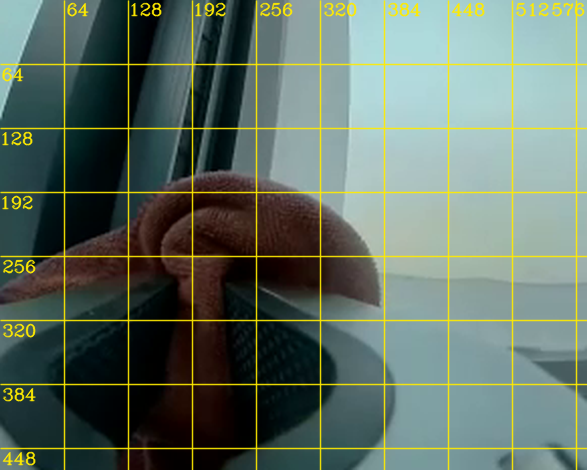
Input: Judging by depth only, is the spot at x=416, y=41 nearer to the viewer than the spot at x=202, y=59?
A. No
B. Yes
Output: A
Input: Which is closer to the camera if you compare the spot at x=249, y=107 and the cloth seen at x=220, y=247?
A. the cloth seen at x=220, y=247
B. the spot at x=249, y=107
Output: A
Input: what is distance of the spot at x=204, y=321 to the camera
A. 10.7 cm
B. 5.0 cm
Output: A
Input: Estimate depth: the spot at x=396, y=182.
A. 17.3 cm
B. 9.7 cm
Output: A
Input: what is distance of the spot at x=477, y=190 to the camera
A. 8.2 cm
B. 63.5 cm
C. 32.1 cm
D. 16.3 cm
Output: D
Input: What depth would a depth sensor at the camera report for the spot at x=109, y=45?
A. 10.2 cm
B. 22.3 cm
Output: A
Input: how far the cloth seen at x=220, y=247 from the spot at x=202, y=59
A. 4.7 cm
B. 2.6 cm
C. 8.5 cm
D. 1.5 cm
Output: C
